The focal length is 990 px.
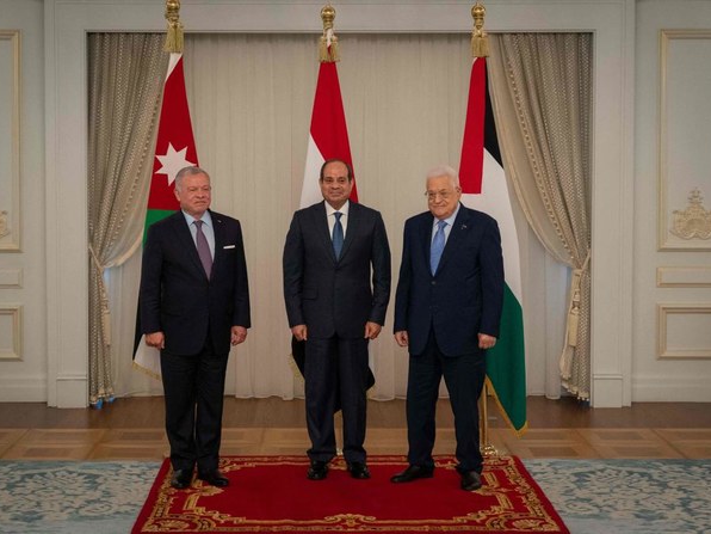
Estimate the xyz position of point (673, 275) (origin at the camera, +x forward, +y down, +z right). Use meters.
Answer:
(6.57, 0.06, 2.10)

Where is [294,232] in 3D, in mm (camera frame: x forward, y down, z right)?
(4641, -163, -289)

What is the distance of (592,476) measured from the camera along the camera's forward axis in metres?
4.79

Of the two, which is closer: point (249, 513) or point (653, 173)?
point (249, 513)

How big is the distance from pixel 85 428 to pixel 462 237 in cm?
267

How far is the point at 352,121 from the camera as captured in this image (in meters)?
6.61

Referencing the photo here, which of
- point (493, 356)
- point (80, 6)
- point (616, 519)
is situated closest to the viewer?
point (616, 519)

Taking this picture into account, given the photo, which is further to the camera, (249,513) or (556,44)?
(556,44)

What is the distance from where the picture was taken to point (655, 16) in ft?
21.3

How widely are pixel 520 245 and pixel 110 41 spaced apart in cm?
302

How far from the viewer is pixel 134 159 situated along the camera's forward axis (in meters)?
6.44

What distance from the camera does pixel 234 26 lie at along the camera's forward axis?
6302 mm

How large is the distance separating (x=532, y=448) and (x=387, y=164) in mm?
2229

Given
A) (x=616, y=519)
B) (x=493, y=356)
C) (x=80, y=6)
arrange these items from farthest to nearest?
(x=80, y=6)
(x=493, y=356)
(x=616, y=519)

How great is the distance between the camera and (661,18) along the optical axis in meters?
6.50

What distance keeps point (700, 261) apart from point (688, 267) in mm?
90

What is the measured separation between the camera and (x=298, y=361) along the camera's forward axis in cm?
495

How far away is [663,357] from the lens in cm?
661

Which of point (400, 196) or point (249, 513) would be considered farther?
point (400, 196)

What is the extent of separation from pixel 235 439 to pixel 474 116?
222 cm

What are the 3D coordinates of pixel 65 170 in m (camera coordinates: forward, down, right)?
(6.30, -0.62, -1.86)

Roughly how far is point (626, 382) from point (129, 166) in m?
3.54

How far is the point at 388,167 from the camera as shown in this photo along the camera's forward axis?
6.63 m
